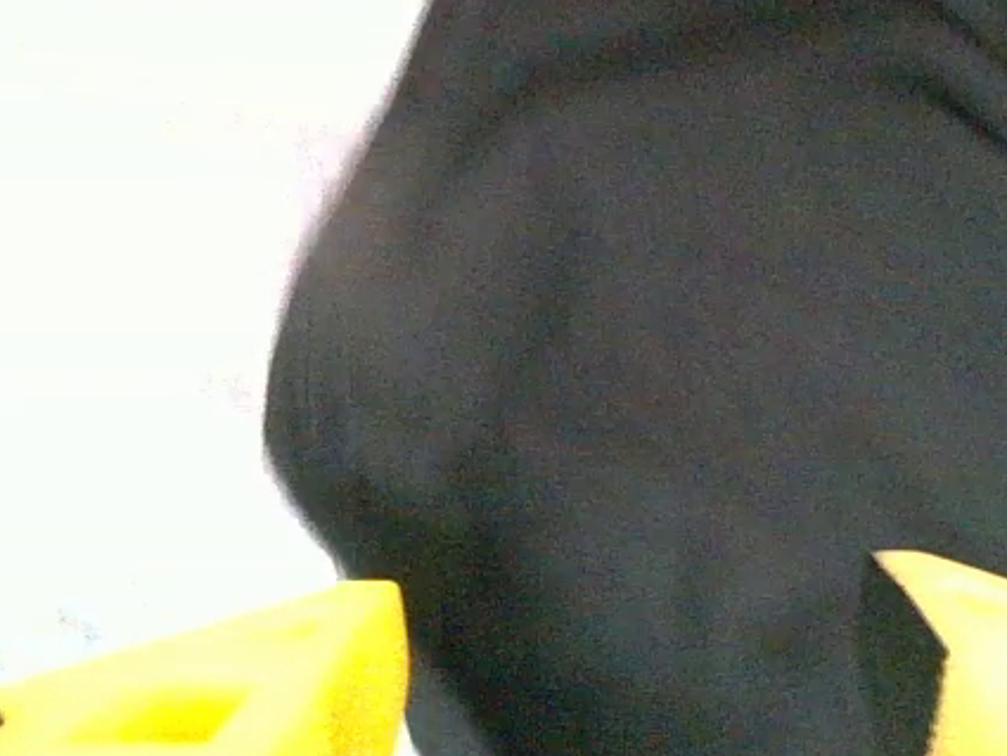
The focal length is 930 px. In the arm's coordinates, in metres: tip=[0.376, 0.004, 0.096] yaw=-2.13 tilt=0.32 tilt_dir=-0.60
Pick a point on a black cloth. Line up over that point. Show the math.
Black cloth: at (821, 212)
Going straight down, the gripper lands at: (628, 380)
Gap right in the picture ≈ 0.036 m
Gap up in the picture ≈ 0.032 m
Picture right, in the arm's axes = (cos(yaw), sin(yaw)) = (cos(-2.13), sin(-2.13)) = (-0.531, -0.848)
Picture up, in the arm's axes = (-sin(yaw), cos(yaw)) = (0.848, -0.531)
Move = gap right × picture right + gap up × picture up = 0.036 × (-0.531, -0.848) + 0.032 × (0.848, -0.531) = (0.008, -0.048) m
Goal = tip + move = (0.376, 0.004) + (0.008, -0.048) = (0.384, -0.044) m
Distance to move = √(0.008² + (-0.048)²) = 0.049 m
Lined up already (within 0.02 m)? 0.049 ≥ 0.02, so no
